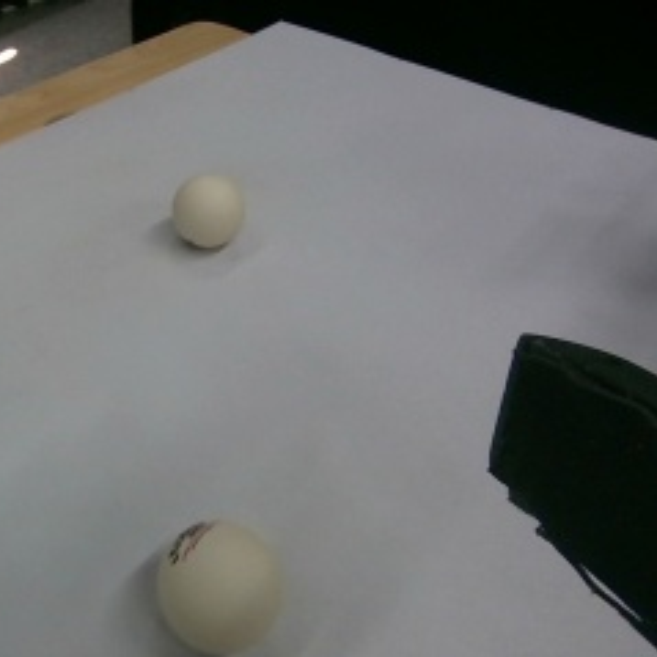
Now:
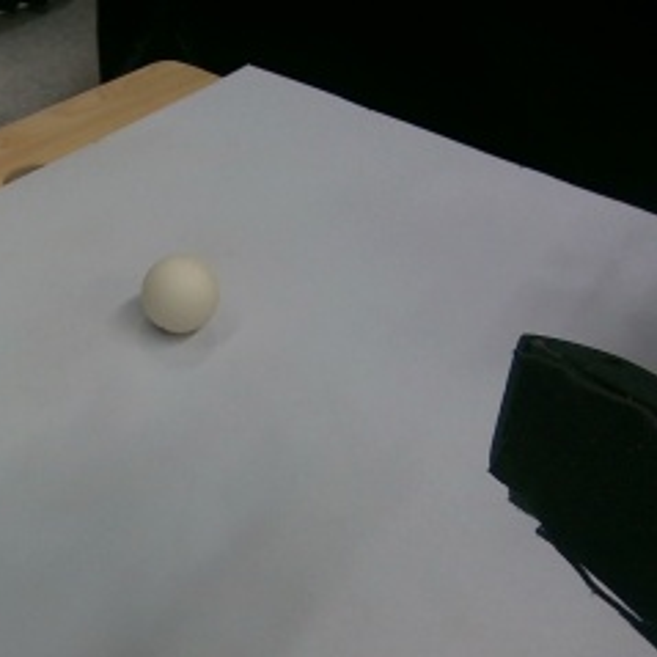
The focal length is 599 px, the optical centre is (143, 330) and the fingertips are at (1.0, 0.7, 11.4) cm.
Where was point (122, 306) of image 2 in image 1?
[154, 226]
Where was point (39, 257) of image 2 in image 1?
[77, 185]
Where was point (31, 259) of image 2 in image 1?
[69, 187]
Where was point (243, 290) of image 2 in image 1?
[269, 215]
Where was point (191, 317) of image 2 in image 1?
[218, 233]
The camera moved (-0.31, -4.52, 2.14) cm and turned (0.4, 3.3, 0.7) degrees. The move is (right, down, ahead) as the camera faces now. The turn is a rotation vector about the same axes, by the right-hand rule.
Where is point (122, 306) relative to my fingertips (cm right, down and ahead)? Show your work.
In image 1: (154, 226)
Lens distortion: small
With the camera's turn undone = (154, 226) rotated by (-0.4, -3.3, -0.7) degrees = (118, 230)
Parallax in y = 230 - 306 = -76 px
Pixels from centre = 230 - 330 = -100 px
Depth = (focal length * move down - pixels from centre * move ahead) / parallax = (599 * (-4.52) - (-100) * 2.14) / (-76) = (-2707.48 - (-214)) / (-76) = -2493.48 / (-76) = 32.8 cm
Right of the camera = (x - centre x) * depth / focal length = (122 - 143) * 32.8 / 599 = -1.1 cm
Down from the camera = (y - centre y) * depth / focal length = (306 - 330) * 32.8 / 599 = -1.3 cm
From the fingertips = (right, down, depth) - fingertips = (-1.1, -1.3, 32.8) - (1.0, 0.7, 11.4) = (-2.1, -2.0, 21.4) cm
Between the fingers? no
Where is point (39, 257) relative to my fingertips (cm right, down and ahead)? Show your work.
In image 1: (77, 185)
Lens distortion: small
With the camera's turn undone = (77, 185) rotated by (-0.4, -3.3, -0.7) degrees = (40, 189)
Parallax in y = 189 - 257 = -68 px
Pixels from centre = 189 - 330 = -141 px
Depth = (focal length * move down - pixels from centre * move ahead) / parallax = (599 * (-4.52) - (-141) * 2.14) / (-68) = (-2707.48 - (-301.74)) / (-68) = -2405.74 / (-68) = 35.4 cm
Right of the camera = (x - centre x) * depth / focal length = (39 - 143) * 35.4 / 599 = -6.1 cm
Down from the camera = (y - centre y) * depth / focal length = (257 - 330) * 35.4 / 599 = -4.3 cm
From the fingertips = (right, down, depth) - fingertips = (-6.1, -4.3, 35.4) - (1.0, 0.7, 11.4) = (-7.1, -5.0, 24.0) cm
Between the fingers? no
